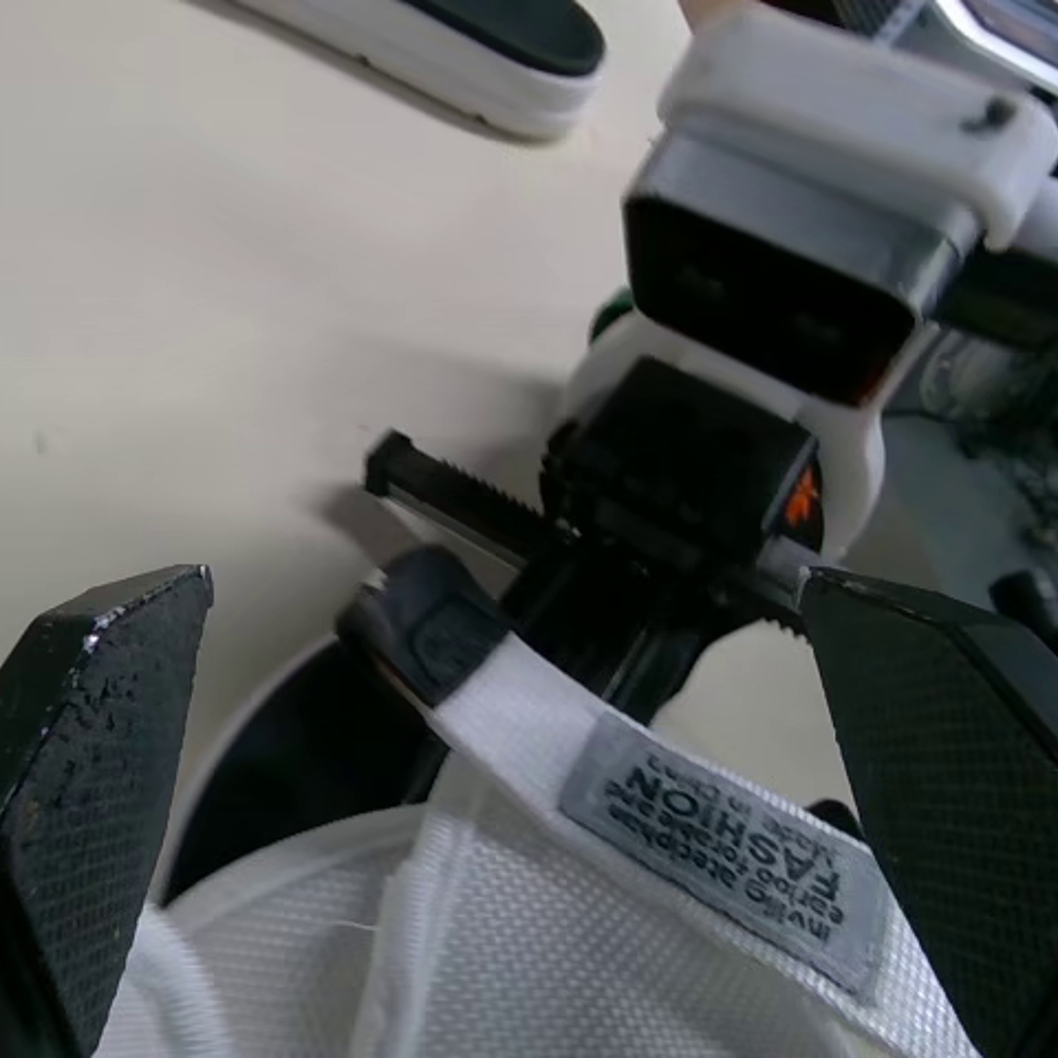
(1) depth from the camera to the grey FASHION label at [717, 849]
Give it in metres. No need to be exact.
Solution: About 0.11m.
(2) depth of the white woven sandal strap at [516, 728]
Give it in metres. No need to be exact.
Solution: About 0.11m.
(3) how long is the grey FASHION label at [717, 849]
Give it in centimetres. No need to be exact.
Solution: around 4cm
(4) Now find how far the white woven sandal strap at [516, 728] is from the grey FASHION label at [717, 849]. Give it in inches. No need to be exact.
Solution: Just about 1in.
